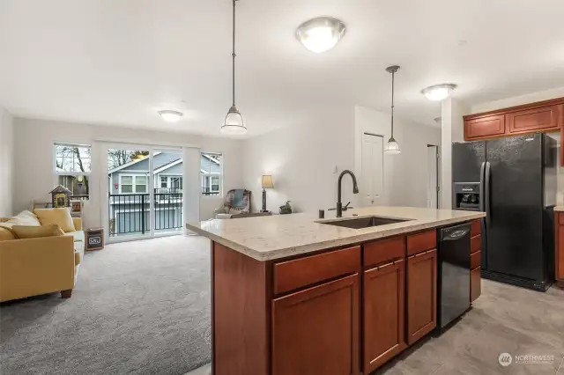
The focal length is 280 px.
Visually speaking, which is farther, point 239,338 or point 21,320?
point 21,320

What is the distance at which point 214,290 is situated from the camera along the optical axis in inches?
64.8

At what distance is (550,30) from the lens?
223 centimetres

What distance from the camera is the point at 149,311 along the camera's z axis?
267cm

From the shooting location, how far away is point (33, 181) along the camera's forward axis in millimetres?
5125

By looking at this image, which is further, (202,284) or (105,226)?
(105,226)

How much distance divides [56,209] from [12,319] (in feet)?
8.70

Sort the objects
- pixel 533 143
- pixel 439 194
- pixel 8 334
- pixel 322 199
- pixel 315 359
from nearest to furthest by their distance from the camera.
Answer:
pixel 315 359
pixel 8 334
pixel 533 143
pixel 322 199
pixel 439 194

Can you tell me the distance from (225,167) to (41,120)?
3.69 metres

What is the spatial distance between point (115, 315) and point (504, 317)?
348cm

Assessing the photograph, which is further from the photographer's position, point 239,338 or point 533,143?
point 533,143

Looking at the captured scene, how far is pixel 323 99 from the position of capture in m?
4.17

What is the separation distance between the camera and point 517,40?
2.40 m

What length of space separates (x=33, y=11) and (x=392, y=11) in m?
2.55

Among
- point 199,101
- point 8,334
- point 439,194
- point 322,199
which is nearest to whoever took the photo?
point 8,334

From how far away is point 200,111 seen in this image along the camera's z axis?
470cm

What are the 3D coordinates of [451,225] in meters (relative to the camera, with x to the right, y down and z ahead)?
(1.38, 0.31, 2.29)

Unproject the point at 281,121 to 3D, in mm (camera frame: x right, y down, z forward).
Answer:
(-9, -1299, 5496)

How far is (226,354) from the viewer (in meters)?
1.53

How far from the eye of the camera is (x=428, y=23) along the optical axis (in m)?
2.16

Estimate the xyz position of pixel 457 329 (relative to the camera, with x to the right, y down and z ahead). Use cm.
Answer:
(142, 115, 227)

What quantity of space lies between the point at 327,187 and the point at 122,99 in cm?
345

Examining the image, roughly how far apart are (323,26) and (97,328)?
2.99m
